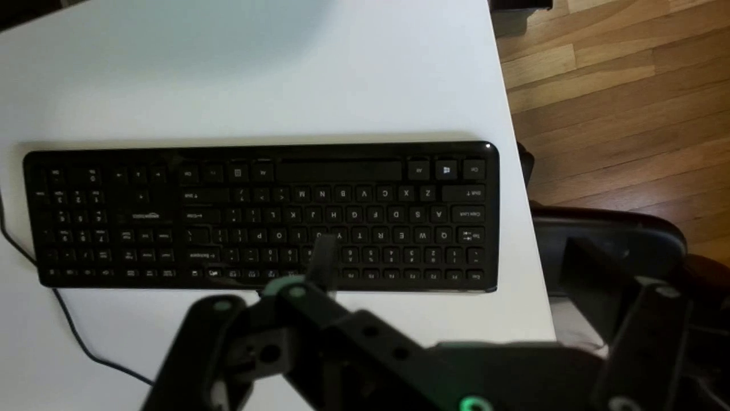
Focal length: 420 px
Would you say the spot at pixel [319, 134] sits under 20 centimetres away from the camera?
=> No.
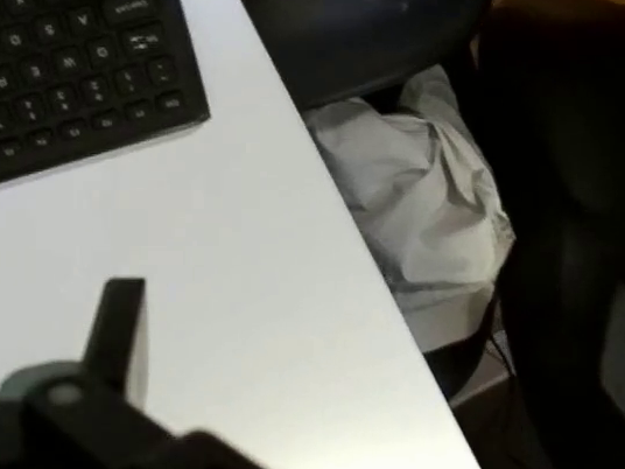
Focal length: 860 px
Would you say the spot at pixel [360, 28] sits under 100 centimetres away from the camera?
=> Yes.
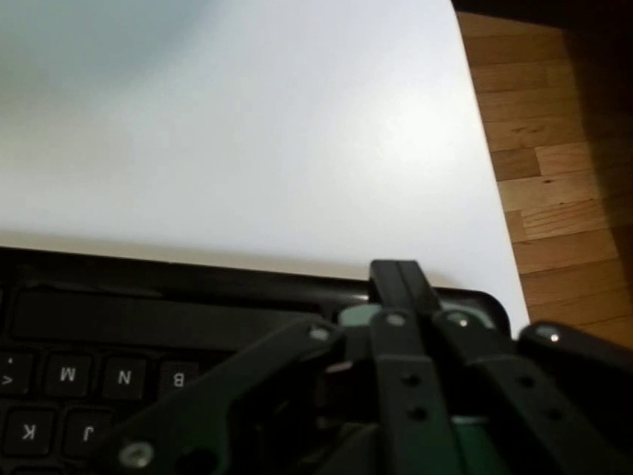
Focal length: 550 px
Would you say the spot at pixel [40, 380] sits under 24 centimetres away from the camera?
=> Yes.
